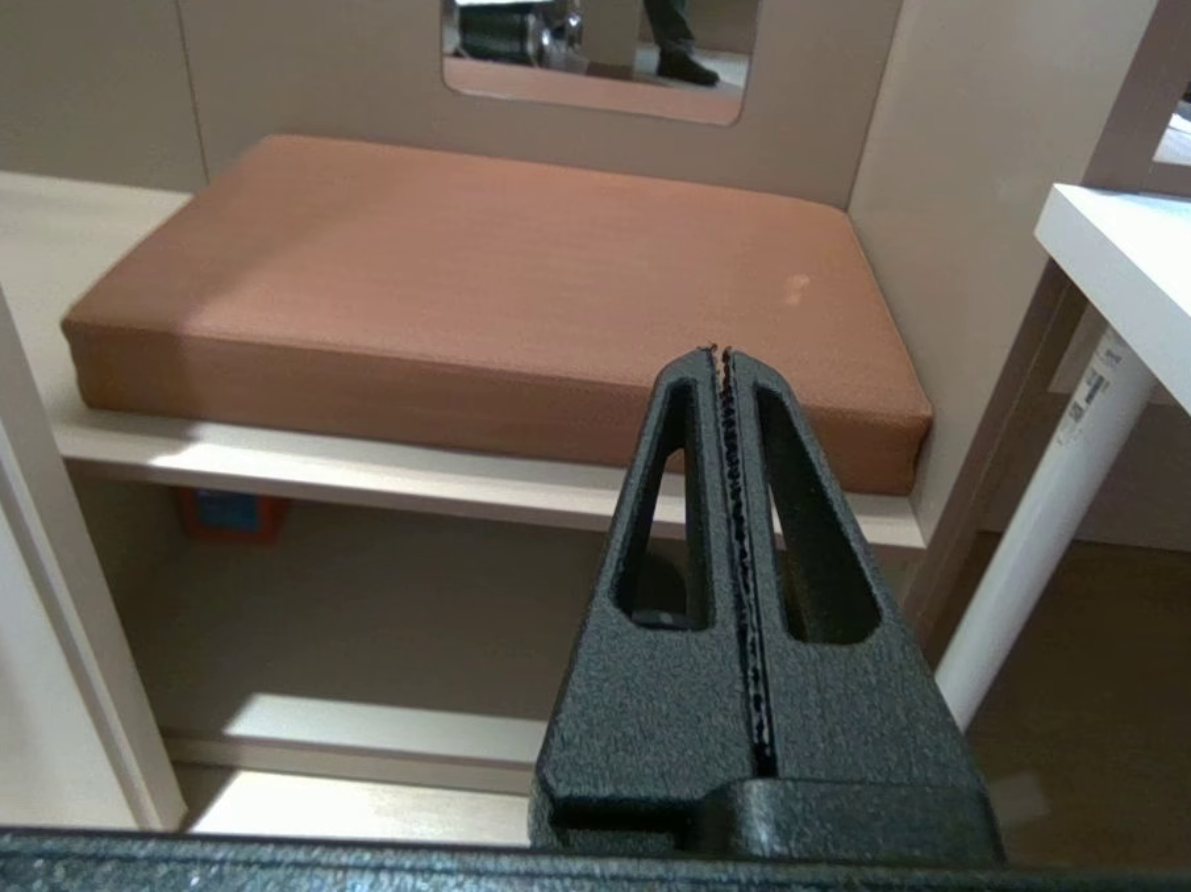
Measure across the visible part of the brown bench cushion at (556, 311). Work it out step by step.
Physical size ≈ 66.4 cm
Opposite edges: (119, 262), (904, 351)
Size in pixels = √((904 − 119)² + (351 − 262)²) = 790 px
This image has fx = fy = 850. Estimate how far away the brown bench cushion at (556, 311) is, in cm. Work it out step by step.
Depth = focal length × physical size ÷ size in pixels = 850 × 66.4 ÷ 790 = 71.4 cm
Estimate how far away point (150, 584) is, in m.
0.964
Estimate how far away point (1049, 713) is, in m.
1.068
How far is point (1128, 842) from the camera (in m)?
0.949
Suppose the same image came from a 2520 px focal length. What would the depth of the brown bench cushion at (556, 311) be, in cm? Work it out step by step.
Depth = focal length × physical size ÷ size in pixels = 2520 × 66.4 ÷ 790 = 211.8 cm
